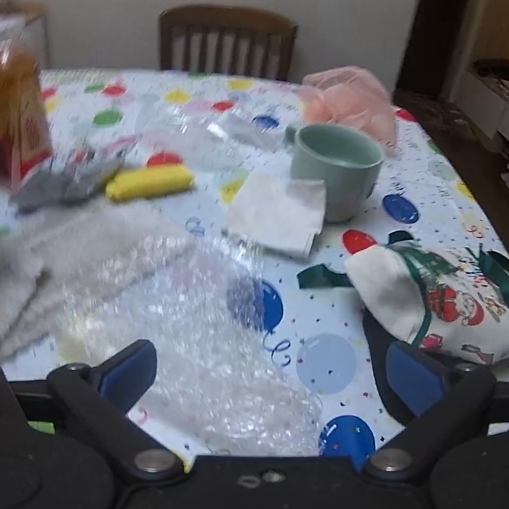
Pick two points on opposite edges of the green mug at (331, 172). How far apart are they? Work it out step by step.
Real size ≈ 8.0 cm
Edges: (292, 158), (373, 188)
Size in pixels = √((373 - 292)² + (188 - 158)²) = 86 px
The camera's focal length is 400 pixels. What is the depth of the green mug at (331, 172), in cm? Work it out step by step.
Distance from the camera = focal length · real size / size in pixels = 400 · 8.0 / 86 = 37.2 cm
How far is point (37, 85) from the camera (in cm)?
31.4
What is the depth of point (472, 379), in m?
0.091
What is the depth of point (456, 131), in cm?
245.2
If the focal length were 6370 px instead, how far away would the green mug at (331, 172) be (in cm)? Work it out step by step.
Distance from the camera = focal length · real size / size in pixels = 6370 · 8.0 / 86 = 592.6 cm
